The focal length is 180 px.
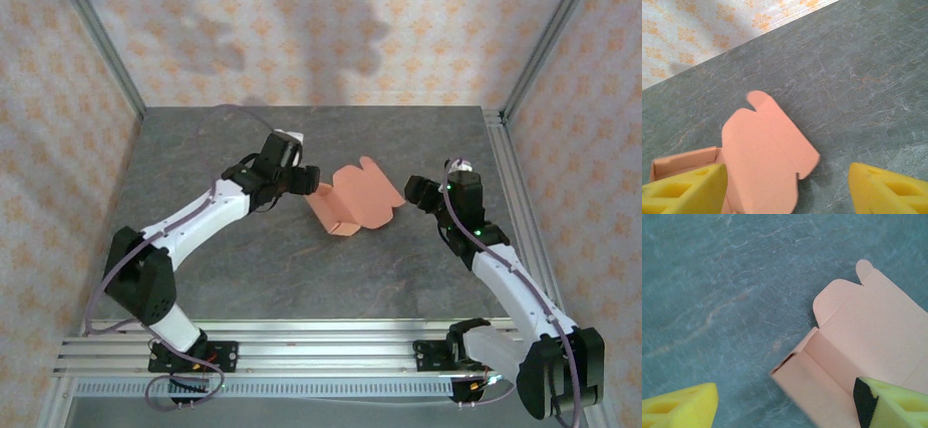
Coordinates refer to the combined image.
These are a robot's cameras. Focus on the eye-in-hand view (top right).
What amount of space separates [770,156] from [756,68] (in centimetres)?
24.3

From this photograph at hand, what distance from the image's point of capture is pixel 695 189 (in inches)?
2.54

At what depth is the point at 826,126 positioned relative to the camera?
29.3 centimetres

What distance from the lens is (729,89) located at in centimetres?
45.3

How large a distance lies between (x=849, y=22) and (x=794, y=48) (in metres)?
0.134

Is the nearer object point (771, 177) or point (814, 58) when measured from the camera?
point (771, 177)

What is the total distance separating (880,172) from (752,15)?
49.2 cm

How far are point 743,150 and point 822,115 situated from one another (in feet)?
0.511

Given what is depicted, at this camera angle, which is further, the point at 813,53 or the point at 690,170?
the point at 813,53

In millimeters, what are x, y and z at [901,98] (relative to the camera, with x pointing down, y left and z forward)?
(-11, -174, 264)

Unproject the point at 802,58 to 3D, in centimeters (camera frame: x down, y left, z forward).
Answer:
(-10.5, -3.7, 39.3)

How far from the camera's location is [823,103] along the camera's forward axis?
31.6 centimetres

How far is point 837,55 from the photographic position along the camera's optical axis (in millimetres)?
356

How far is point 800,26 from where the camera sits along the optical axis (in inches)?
17.96

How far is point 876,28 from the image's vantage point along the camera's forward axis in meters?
0.348

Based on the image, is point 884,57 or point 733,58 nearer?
point 884,57

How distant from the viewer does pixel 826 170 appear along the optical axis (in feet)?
0.851
